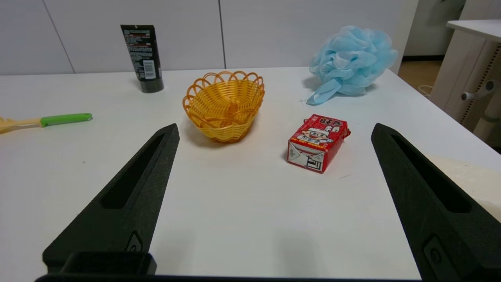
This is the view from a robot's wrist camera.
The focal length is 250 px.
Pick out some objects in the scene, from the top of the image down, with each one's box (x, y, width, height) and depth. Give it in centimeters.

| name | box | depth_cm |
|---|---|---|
| black cosmetic tube | [121, 25, 43, 68] | 48.0 |
| blue bath sponge | [306, 26, 92, 79] | 42.9 |
| yellow wicker basket | [183, 71, 82, 72] | 42.2 |
| green handled spatula | [0, 113, 92, 19] | 41.7 |
| red milk carton | [287, 114, 64, 59] | 29.0 |

